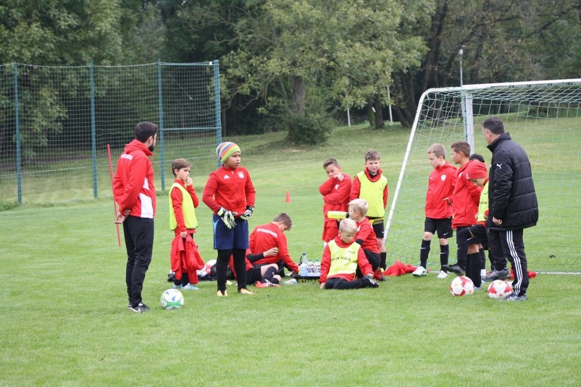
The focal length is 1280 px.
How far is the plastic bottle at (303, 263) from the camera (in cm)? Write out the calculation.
Opposite edges: (303, 252), (303, 276)
Real size: about 30.8 cm
Size in the image = 276 - 252 = 24 px
Depth = focal length * real size / size in the image = 1280 * 30.8 / 24 = 1642.7 cm
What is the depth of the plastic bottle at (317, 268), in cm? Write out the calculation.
Opposite edges: (317, 259), (317, 275)
Real size: about 21.3 cm
Size in the image = 275 - 259 = 16 px
Depth = focal length * real size / size in the image = 1280 * 21.3 / 16 = 1704.0 cm
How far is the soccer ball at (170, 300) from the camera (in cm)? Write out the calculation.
Opposite edges: (160, 299), (184, 299)
Real size: about 25.1 cm
Size in the image = 184 - 160 = 24 px
Depth = focal length * real size / size in the image = 1280 * 25.1 / 24 = 1338.7 cm
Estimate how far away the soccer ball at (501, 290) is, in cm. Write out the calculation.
Opposite edges: (487, 289), (512, 289)
Real size: about 26.3 cm
Size in the image = 512 - 487 = 25 px
Depth = focal length * real size / size in the image = 1280 * 26.3 / 25 = 1346.6 cm
